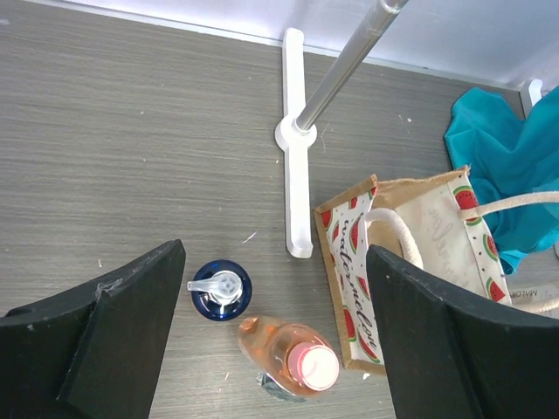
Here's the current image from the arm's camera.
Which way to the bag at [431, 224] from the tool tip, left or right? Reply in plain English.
In this image, the bag at [431, 224] sits on the gripper's right.

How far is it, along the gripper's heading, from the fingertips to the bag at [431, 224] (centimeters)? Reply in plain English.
In the pointing direction, the distance still to close between the jaws and the bag at [431, 224] is 19.3 centimeters.

